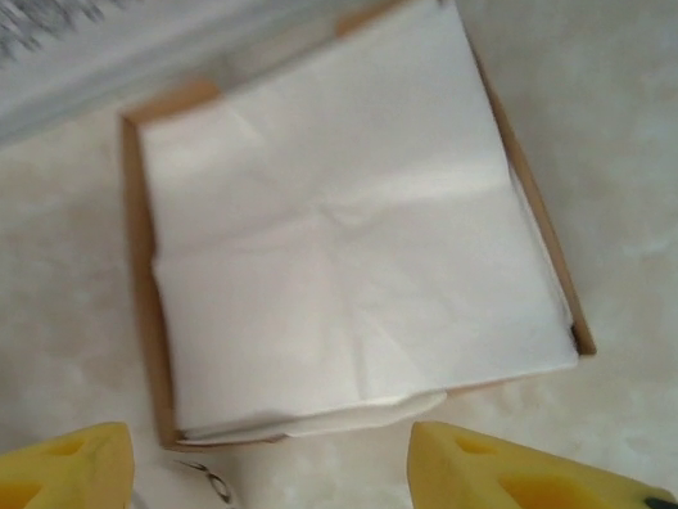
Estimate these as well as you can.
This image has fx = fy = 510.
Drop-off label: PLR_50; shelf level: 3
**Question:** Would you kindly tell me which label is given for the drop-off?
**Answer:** The label is PLR_50.

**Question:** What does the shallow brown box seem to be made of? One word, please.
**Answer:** Cardboard

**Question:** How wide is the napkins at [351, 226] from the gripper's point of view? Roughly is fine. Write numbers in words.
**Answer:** Twenty centimetres.

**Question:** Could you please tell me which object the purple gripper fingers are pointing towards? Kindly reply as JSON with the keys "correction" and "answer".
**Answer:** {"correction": "The gripper fingers are yellow, not purple.", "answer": "They point towards a shallow box holding folded white sheets."}

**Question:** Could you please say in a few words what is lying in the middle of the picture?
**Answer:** Folded white paper napkins

